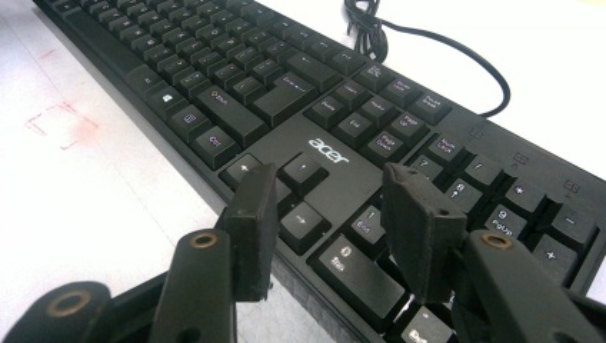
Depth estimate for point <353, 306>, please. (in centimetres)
Depth: 11.3 cm.

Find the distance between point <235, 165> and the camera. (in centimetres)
14.8 cm, roughly.

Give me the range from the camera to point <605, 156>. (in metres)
It's roughly 0.173 m from the lens.

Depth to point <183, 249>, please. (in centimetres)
That's 6.7 cm.

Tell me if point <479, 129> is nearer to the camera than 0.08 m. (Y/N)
N

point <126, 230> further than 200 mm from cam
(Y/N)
N

